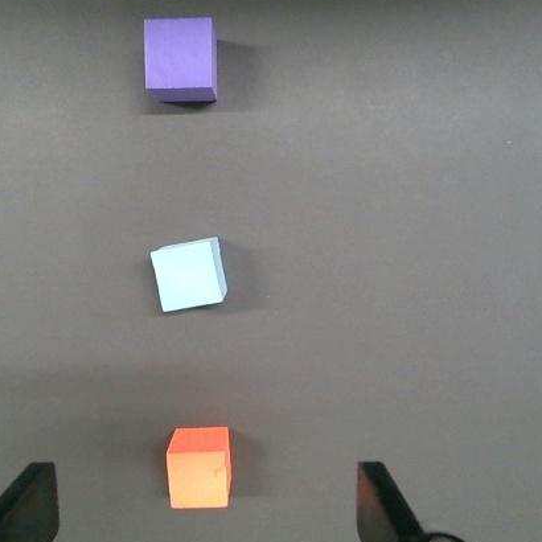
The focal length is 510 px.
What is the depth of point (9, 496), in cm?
12.9
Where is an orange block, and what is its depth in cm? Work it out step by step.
Position in the image: (198, 450)
Edge pixels: (198, 427), (198, 508)
Apparent span = 508 - 427 = 81 px
Real span ≈ 8.4 cm
Distance = focal length * real span / apparent span = 510 * 8.4 / 81 = 52.9 cm
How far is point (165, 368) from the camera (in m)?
0.568
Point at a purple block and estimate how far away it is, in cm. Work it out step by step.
Position in the image: (179, 42)
Edge pixels: (144, 60), (216, 60)
Apparent span = 216 - 144 = 72 px
Real span ≈ 6.4 cm
Distance = focal length * real span / apparent span = 510 * 6.4 / 72 = 45.3 cm
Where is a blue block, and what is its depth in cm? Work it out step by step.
Position in the image: (188, 267)
Edge pixels: (183, 244), (195, 307)
Apparent span = sqrt((195 - 183)^2 + (307 - 244)^2) = 64 px
Real span ≈ 6.2 cm
Distance = focal length * real span / apparent span = 510 * 6.2 / 64 = 49.4 cm
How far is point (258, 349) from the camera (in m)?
0.558
